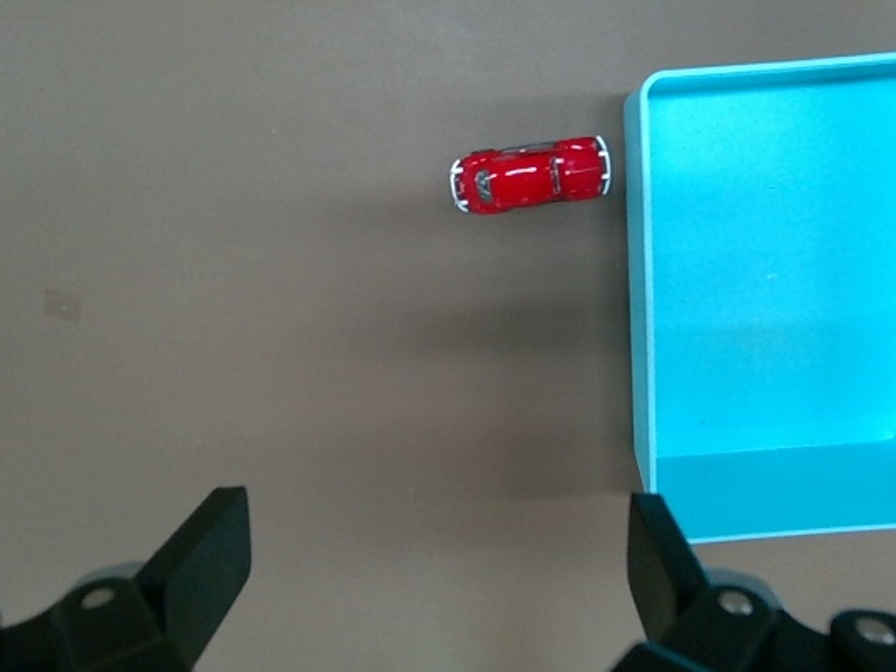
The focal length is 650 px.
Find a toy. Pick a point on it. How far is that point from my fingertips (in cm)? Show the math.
Where the fingertips would meet: at (444, 508), depth ≈ 16.4 cm
Toy: at (532, 174), depth ≈ 45.4 cm
Forward = object depth - fingertip depth = 45.4 - 16.4 = 29.0 cm
Right of the fingertips ≈ 4.2 cm
Down from the fingertips ≈ -12.9 cm
Distance = √(forward² + right² + down²) = √(29.0² + 4.2² + (-12.9)²) = 32.0 cm
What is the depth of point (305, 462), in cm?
55.0
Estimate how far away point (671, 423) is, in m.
0.538
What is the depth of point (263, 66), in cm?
47.4
